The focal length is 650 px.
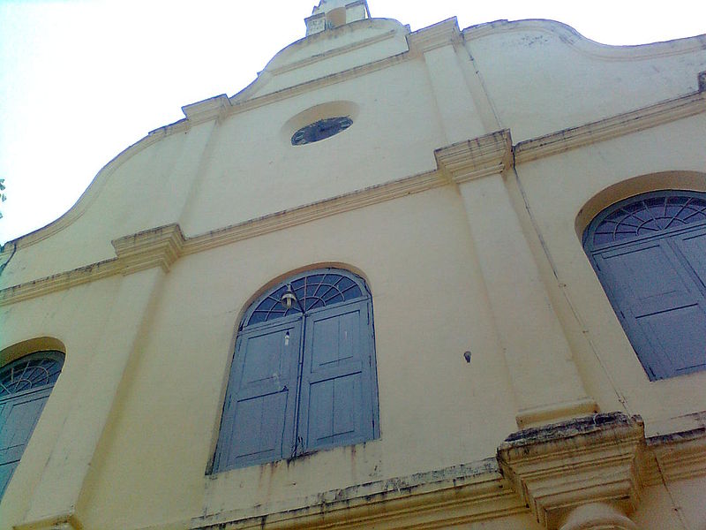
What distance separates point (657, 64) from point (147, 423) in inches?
281

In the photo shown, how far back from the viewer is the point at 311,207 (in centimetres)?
750

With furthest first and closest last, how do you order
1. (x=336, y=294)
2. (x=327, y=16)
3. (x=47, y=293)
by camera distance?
(x=327, y=16), (x=47, y=293), (x=336, y=294)

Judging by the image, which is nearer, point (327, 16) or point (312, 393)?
point (312, 393)

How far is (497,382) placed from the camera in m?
4.92

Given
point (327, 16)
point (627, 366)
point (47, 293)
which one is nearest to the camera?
point (627, 366)

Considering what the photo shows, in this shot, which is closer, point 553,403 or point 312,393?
point 553,403

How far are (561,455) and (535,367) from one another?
38.4 inches

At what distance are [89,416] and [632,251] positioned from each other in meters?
5.14

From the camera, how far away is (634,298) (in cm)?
545

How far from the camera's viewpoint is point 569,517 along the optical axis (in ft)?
12.1

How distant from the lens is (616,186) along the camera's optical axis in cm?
643

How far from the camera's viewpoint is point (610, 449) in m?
3.77

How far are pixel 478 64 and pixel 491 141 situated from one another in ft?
9.56

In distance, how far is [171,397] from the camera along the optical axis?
5918 mm

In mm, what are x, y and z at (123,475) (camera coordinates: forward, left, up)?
(5336, 1893, -1740)

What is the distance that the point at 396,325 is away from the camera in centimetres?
573

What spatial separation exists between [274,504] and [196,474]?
0.87 metres

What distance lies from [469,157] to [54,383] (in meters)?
5.06

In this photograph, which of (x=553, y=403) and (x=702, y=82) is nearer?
(x=553, y=403)

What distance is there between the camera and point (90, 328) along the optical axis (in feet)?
23.4

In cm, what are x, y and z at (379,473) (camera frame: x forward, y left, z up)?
(464, -19, -150)

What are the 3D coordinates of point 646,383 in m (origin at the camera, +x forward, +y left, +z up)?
(4.60, -2.09, -0.85)
